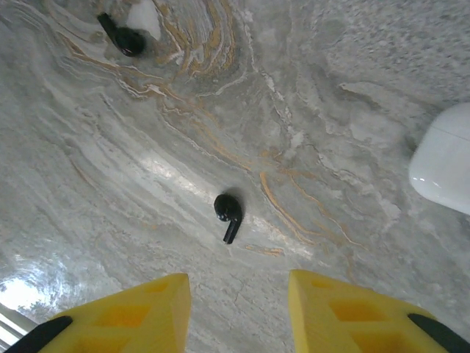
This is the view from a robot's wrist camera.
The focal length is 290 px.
Gripper direction (vertical, image) to get away from the closed white case @ [444, 158]: down.
To reach the horizontal middle of the picture, the closed white case @ [444, 158] must slide left.
Since the closed white case @ [444, 158] won't move, the black earbud @ [228, 215] must go to the right in the image to meet it.
